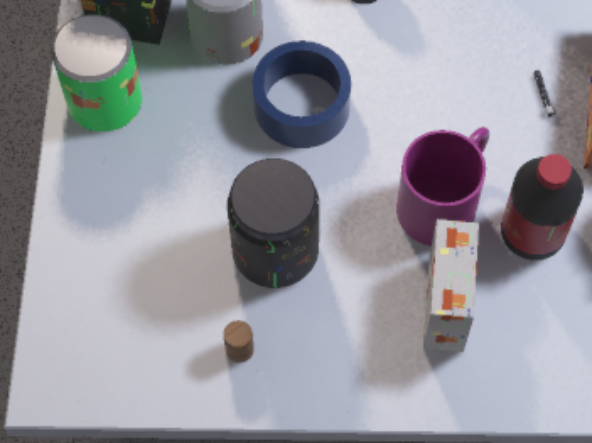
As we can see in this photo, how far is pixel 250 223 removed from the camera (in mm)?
1295

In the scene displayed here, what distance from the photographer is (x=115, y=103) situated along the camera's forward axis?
1.43 m

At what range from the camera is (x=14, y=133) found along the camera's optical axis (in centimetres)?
227.2

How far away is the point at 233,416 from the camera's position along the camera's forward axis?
1355mm

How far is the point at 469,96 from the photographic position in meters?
1.49

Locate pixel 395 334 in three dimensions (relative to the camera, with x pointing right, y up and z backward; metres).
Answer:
(0.095, -0.108, -1.385)

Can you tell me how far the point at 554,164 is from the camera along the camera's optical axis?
130.2 centimetres

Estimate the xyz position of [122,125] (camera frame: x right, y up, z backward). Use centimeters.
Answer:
(-17.2, 9.6, -146.8)

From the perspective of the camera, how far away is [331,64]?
1456mm

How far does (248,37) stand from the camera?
4.815 feet
